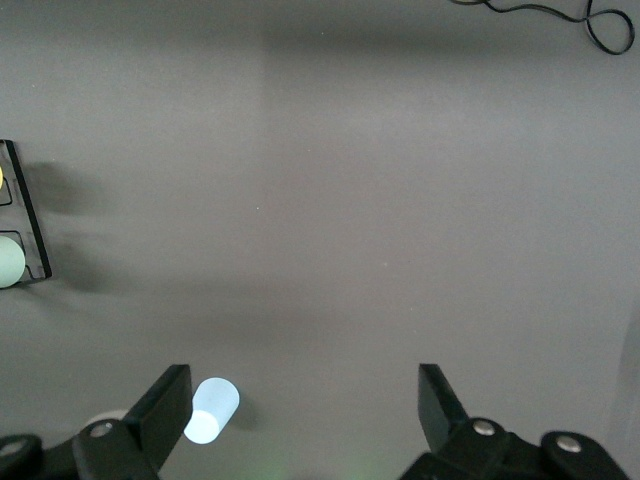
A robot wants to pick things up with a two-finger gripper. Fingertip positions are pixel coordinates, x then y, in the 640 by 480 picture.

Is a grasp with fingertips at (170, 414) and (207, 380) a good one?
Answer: No

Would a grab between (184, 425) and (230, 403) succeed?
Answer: Yes

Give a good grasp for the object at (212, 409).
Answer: [[184, 420], [238, 420]]

